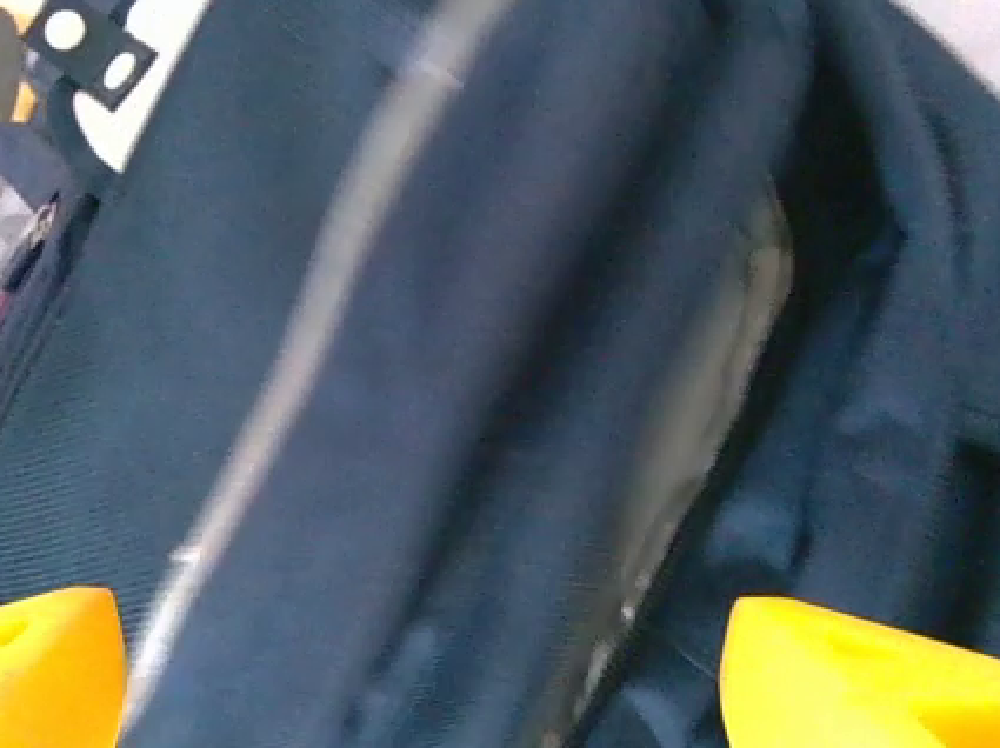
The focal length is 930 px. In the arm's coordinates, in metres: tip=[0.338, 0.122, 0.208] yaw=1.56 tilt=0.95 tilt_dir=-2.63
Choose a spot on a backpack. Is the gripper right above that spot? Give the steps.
Backpack: at (490, 278)
Spot straight below the gripper: (671, 639)
Error right in the image ≈ -0.035 m
Error up in the image ≈ 0.070 m
Image right, in the arm's axes = (cos(yaw), sin(yaw)) = (cos(1.56), sin(1.56)) = (0.011, 1.000)
Image up, in the arm's axes = (-sin(yaw), cos(yaw)) = (-1.000, 0.011)
Move = error right * image right + error up * image up = -0.035 * (0.011, 1.000) + 0.070 * (-1.000, 0.011) = (-0.070, -0.034) m
New position = tip + move = (0.338, 0.122) + (-0.070, -0.034) = (0.268, 0.088) m
Distance to move = sqrt((-0.070)^2 + (-0.034)^2) = 0.078 m
Lined up (within 0.02 m)? 0.078 >= 0.02, so no
